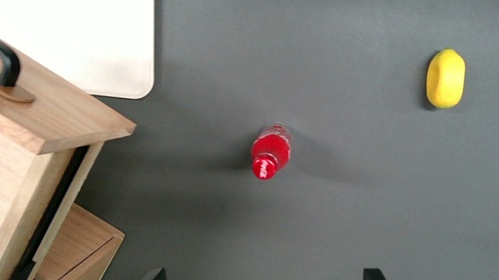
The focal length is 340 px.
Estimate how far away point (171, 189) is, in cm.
60.1
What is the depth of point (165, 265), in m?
0.642
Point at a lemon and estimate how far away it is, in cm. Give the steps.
Location: (446, 78)
Edge pixels: (442, 109), (449, 48)
Size in pixels = √((449 - 442)² + (109 - 48)²) = 61 px
True size ≈ 8.9 cm
Depth = focal length · true size / size in pixels = 340 · 8.9 / 61 = 49.6 cm
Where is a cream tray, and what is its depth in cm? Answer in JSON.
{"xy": [83, 21], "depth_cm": 53.4}
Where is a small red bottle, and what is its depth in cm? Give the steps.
Location: (270, 152)
Edge pixels: (251, 152), (290, 152)
Size in pixels = 290 - 251 = 39 px
True size ≈ 5.2 cm
Depth = focal length · true size / size in pixels = 340 · 5.2 / 39 = 45.3 cm
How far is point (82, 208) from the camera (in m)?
0.621
